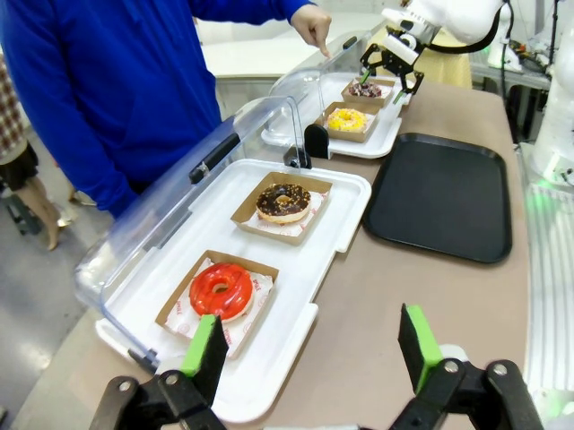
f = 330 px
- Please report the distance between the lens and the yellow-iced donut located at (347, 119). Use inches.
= 29.4
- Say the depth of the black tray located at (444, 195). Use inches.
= 22.0
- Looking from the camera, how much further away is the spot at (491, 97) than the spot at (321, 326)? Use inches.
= 16.9
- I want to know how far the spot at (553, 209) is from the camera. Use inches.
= 24.8
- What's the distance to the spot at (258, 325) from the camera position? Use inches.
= 16.7
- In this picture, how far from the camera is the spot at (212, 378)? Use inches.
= 4.3
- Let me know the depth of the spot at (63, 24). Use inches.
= 15.4
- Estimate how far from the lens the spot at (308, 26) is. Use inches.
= 24.0
